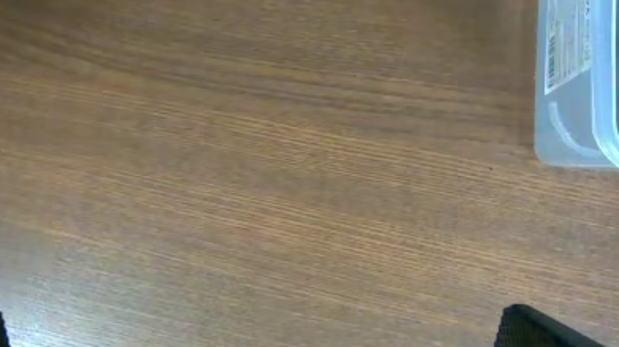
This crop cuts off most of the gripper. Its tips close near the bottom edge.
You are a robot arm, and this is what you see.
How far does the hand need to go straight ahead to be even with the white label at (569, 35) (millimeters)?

156 mm

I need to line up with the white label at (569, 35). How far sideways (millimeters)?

140 mm to the right

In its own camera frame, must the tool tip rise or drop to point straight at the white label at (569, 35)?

Up

